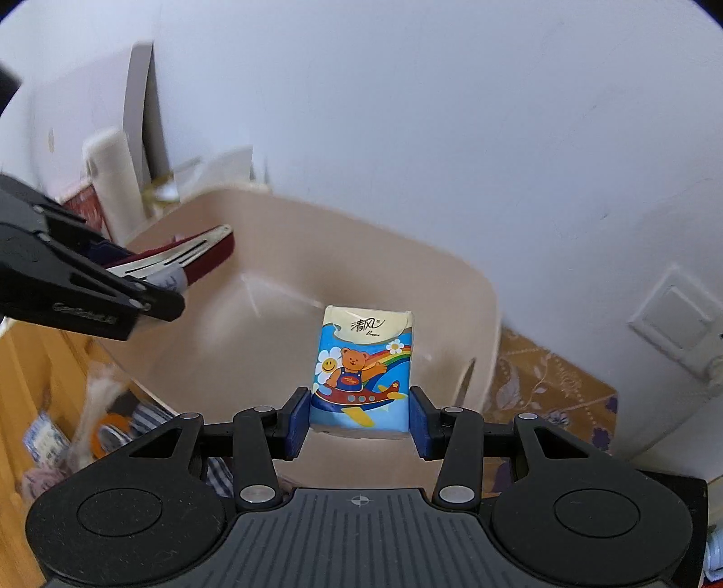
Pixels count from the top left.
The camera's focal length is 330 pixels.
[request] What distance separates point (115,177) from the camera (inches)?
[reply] The depth of point (115,177) is 11.8 inches.
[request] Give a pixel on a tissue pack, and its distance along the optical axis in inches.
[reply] (361,369), 5.0 inches
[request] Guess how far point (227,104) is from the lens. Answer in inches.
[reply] From the lens, point (227,104) is about 12.6 inches away.
